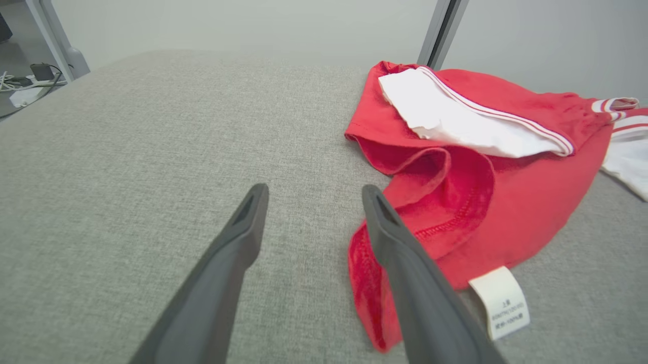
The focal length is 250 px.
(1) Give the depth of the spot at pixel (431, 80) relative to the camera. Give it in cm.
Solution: Approximately 25.4cm.
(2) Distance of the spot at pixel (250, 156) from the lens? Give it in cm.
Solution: Approximately 19.3cm.
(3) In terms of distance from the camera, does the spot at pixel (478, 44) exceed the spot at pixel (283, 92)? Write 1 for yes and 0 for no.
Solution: 1
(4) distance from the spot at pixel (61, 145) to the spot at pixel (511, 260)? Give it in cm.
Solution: Approximately 33.0cm.
